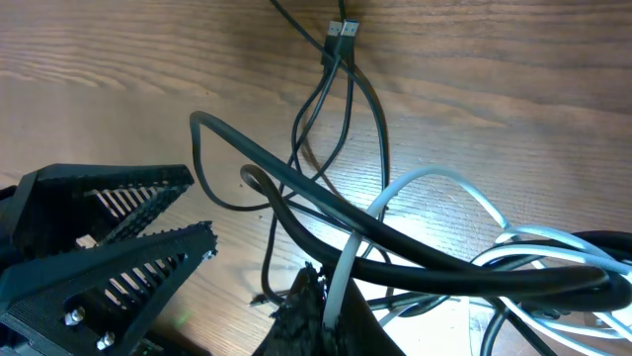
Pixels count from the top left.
Is the camera closer to the surface at 307,218 than to the surface at 543,157?
no
How do the surface at 547,130 and the surface at 447,340 compare, which is closer to the camera?
the surface at 547,130
what is distance between the surface at 447,340 and the surface at 337,339
31.0 cm
Which lies at a shorter distance from the camera: the surface at 337,339 or the surface at 585,316?
the surface at 337,339
depth from camera for the surface at 39,194
17.3 cm
